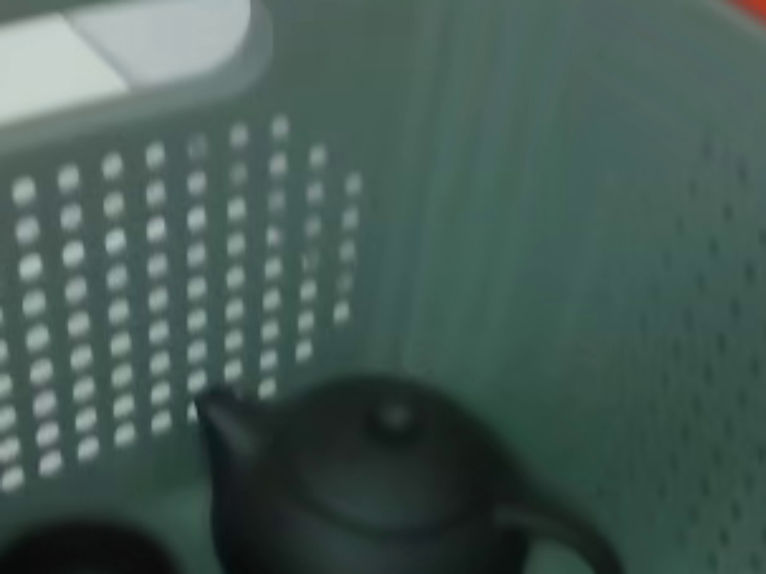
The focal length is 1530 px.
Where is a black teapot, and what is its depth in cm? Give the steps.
Pixel: (375, 524)
Endpoints: (213, 534), (531, 491)
Size in the image = sqrt((531 - 213)^2 + (534 - 491)^2) = 321 px
Actual size: about 8.3 cm
Depth = focal length * actual size / size in the image = 1530 * 8.3 / 321 = 39.6 cm
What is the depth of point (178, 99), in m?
0.333
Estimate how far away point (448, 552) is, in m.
0.375
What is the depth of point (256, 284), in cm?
38.1
